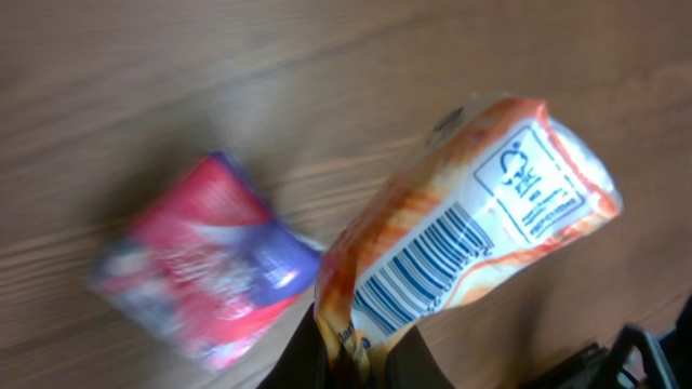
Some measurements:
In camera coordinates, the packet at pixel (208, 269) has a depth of 10.1 in.
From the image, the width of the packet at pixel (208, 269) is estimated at 4.9 in.
